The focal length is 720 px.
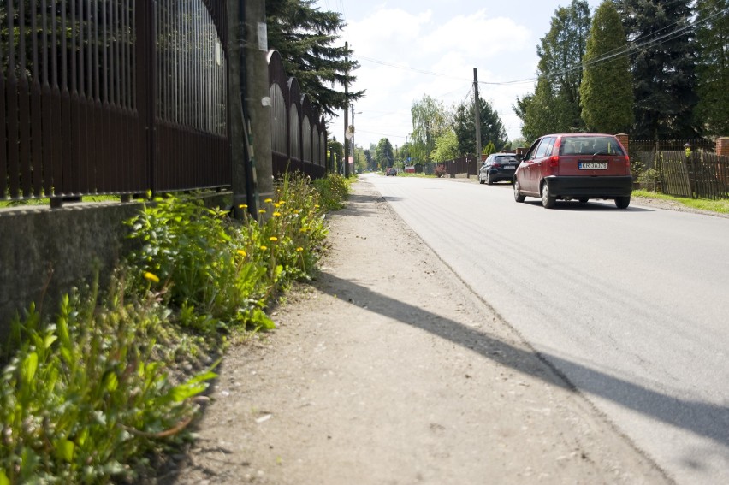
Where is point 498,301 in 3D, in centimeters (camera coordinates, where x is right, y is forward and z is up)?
(114, 614, -50)

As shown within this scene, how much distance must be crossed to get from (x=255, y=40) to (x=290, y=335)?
397 centimetres

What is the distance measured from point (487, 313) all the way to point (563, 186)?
11484mm

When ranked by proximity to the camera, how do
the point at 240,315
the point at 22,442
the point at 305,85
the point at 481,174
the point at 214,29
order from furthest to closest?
1. the point at 481,174
2. the point at 305,85
3. the point at 214,29
4. the point at 240,315
5. the point at 22,442

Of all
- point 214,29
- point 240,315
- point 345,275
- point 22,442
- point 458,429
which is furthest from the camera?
point 214,29

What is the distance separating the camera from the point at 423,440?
314 cm

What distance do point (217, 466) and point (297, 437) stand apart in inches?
17.4

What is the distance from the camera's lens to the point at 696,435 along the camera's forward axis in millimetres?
3184

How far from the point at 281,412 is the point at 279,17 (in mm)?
20978

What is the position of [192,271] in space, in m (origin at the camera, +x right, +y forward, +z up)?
(-1.16, 4.85, -0.20)

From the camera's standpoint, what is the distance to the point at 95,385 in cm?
274

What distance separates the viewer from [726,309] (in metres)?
5.70

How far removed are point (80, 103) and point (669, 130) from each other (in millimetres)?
47082

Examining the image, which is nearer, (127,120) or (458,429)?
(458,429)

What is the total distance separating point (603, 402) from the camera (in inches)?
143

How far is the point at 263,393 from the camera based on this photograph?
3.72 meters

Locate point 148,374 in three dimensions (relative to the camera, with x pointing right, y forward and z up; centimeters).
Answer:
(-90, 302, -55)

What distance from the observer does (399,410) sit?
350 centimetres

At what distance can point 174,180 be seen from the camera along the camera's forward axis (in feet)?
23.0

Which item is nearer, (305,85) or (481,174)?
(305,85)

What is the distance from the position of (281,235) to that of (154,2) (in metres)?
2.34

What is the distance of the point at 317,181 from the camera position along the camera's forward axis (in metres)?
17.1
